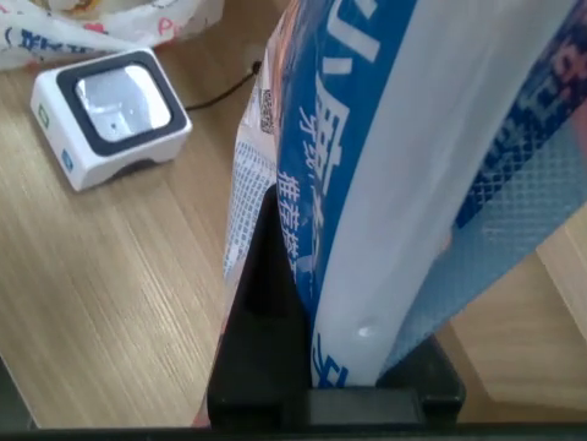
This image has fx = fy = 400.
What is the distance between the camera and pixel 263,358, in centimeters?
Answer:
About 7.0 centimeters
What is the distance between the camera and pixel 294,192, in centimeters?
Answer:
About 7.6 centimeters
What is the distance between the camera and pixel 152,107, in centimeters?
Answer:
About 35.8 centimeters
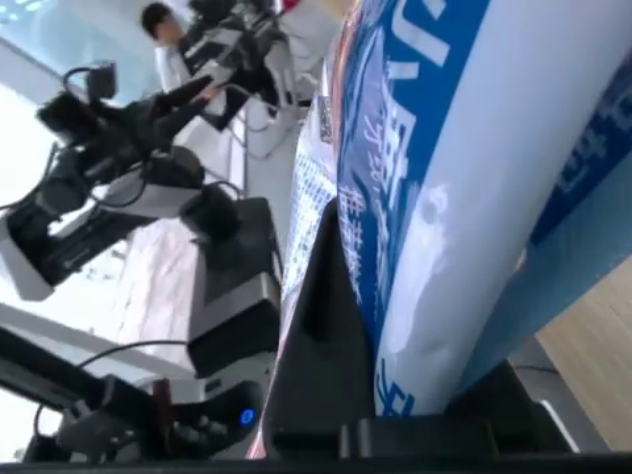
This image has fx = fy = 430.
What is the distance between the camera and pixel 150,200, in centimeters?
Answer:
About 65.6 centimeters
What is the distance between the camera and pixel 479,402, in centimeters?
Answer:
About 6.7 centimeters
What is the distance between the camera and pixel 421,429, in centimeters?
Answer:
About 6.3 centimeters
